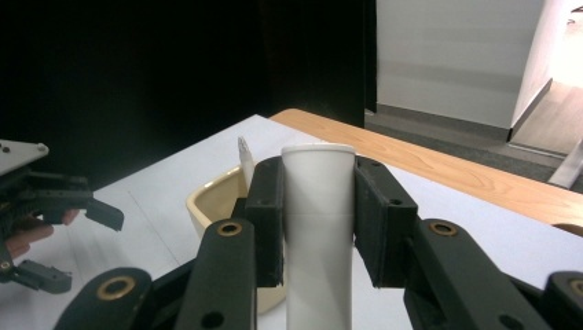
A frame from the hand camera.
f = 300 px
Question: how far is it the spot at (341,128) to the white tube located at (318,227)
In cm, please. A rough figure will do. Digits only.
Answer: 51

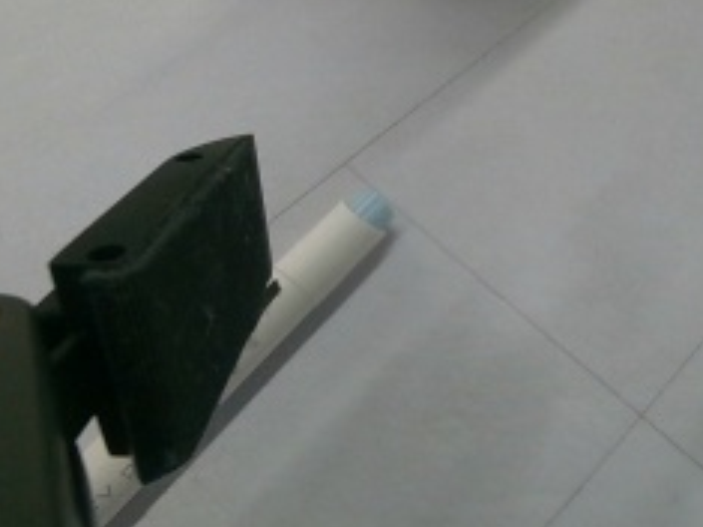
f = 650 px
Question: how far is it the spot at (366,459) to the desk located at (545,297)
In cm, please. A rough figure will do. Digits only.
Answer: 5

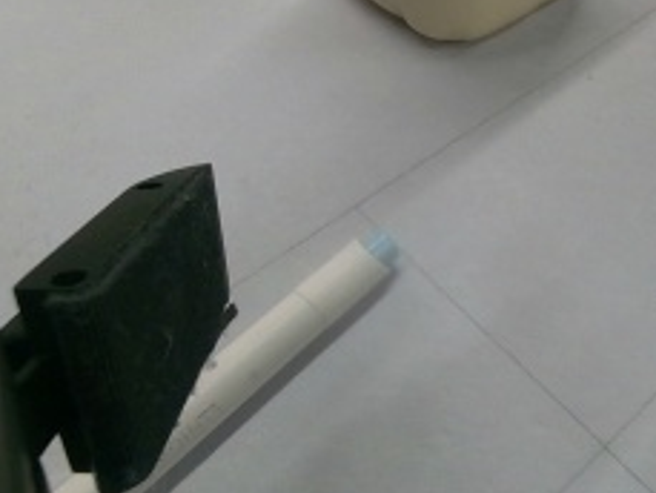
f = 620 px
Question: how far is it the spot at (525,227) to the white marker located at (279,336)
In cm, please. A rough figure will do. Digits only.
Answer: 7

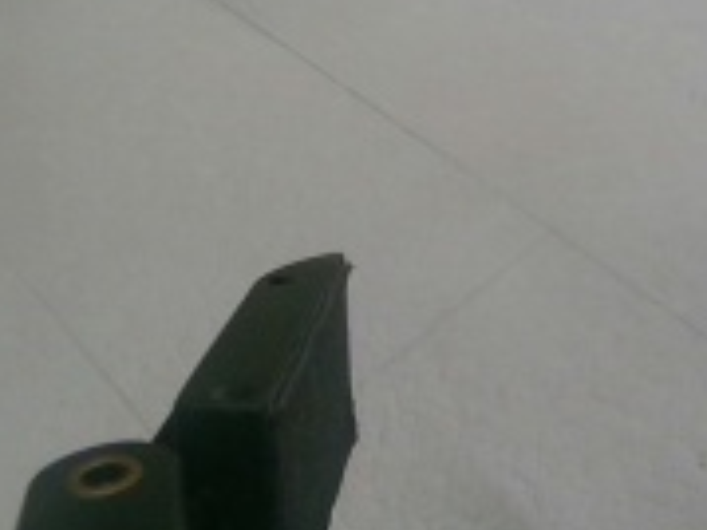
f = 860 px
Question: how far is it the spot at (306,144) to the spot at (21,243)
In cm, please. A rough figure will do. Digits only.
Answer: 7

